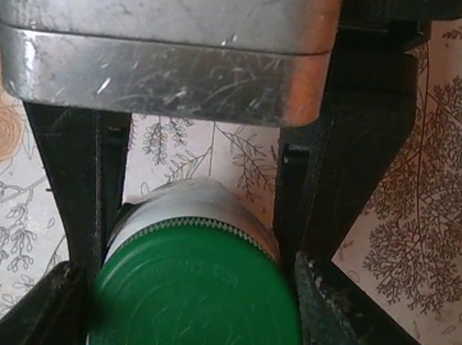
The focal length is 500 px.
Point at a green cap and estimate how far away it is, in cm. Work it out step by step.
Position in the image: (195, 334)
Edges: (95, 318), (297, 318)
Size in the image = 297 - 95 = 202 px
Actual size ≈ 3.7 cm
Distance from the camera = focal length × actual size / size in the image = 500 × 3.7 / 202 = 9.2 cm
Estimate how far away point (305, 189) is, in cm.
12.3
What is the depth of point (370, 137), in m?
0.114
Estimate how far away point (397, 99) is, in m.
0.113
